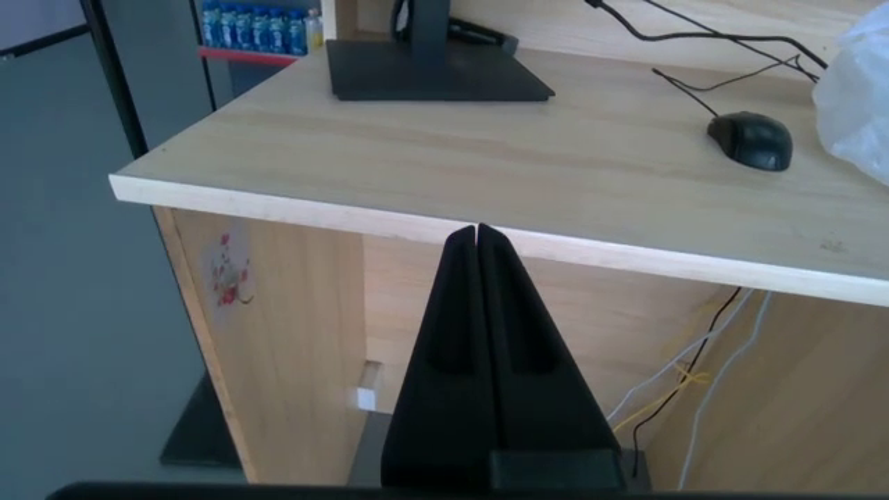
Prompt: How long would the black mouse be if I held it up to a ruler in centimetres? Number only.
Response: 7.3

Prompt: Estimate the distance between the camera and the bag. Answer in centimetres. Number only.
Response: 40.1

Prompt: what is distance of the monitor stand to the camera
Answer in centimetres. Number only.
Response: 46.7

Prompt: what depth is the bottle at (295, 27) at
Answer in centimetres. Number only.
Response: 113.7

